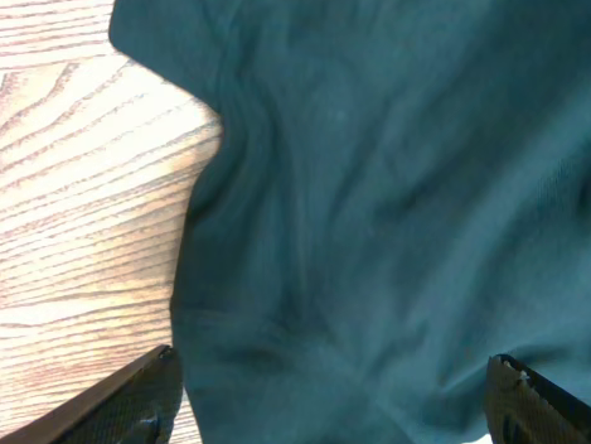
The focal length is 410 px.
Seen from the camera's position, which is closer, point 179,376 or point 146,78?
point 179,376

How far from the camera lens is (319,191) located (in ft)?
0.770

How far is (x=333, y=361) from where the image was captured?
25.4 centimetres

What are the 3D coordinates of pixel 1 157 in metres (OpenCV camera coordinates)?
(-0.153, -0.034, 0.230)

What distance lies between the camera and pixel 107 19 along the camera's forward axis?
0.715ft

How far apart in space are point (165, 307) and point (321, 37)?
0.577 ft

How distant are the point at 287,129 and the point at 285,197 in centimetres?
3.8

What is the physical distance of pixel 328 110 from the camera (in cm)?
22.7

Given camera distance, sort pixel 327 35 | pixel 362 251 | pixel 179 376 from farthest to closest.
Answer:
1. pixel 362 251
2. pixel 327 35
3. pixel 179 376

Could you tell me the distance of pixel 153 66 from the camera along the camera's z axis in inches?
8.75

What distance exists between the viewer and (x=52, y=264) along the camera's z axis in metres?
0.241

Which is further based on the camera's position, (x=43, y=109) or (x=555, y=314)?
(x=555, y=314)

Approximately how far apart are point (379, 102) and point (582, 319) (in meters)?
0.194

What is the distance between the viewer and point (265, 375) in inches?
10.04

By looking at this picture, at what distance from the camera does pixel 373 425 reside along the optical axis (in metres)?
0.263

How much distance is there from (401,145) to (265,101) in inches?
3.15

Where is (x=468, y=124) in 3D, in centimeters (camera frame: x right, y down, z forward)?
(10.0, -5.7, 22.8)

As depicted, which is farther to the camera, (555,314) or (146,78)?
(555,314)

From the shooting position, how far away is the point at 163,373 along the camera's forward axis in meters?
0.090

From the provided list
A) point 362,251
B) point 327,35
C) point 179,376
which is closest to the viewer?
point 179,376

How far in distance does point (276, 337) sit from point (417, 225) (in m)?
0.109

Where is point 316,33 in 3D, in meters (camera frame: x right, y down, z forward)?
(0.012, -0.101, 0.219)

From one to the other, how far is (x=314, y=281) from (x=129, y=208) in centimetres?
11.2
